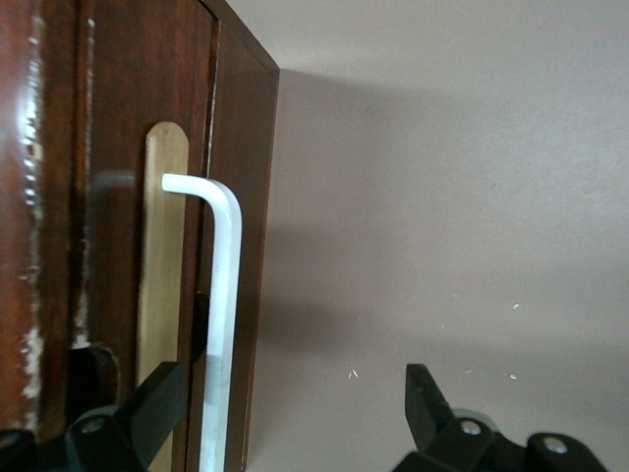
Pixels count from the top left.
> Which direction and how far sideways to align the fingertips with the white handle? In millimetres, please.
28 mm to the left
> What is the vertical displacement of the white handle from the gripper axis in the gripper's own frame? In millimetres, please.
79 mm up
